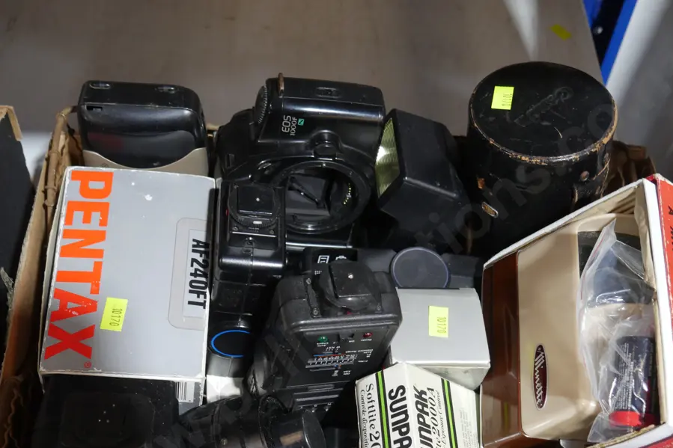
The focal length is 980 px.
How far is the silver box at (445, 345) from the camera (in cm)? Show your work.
Endpoints: (387, 359), (490, 359)
Real size ≈ 6.7 cm
Apparent size = 490 - 387 = 103 px
Distance = focal length × real size / apparent size = 980 × 6.7 / 103 = 63.7 cm
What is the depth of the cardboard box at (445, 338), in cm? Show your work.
Endpoints: (387, 359), (490, 359)
Real size ≈ 6.7 cm
Apparent size = 490 - 387 = 103 px
Distance = focal length × real size / apparent size = 980 × 6.7 / 103 = 63.7 cm
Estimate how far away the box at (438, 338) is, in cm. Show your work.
Endpoints: (387, 358), (490, 358)
Real size ≈ 6.7 cm
Apparent size = 490 - 387 = 103 px
Distance = focal length × real size / apparent size = 980 × 6.7 / 103 = 63.7 cm
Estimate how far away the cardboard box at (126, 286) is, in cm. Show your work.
Endpoints: (126, 169), (126, 377)
Real size ≈ 13.3 cm
Apparent size = 377 - 169 = 208 px
Distance = focal length × real size / apparent size = 980 × 13.3 / 208 = 62.7 cm
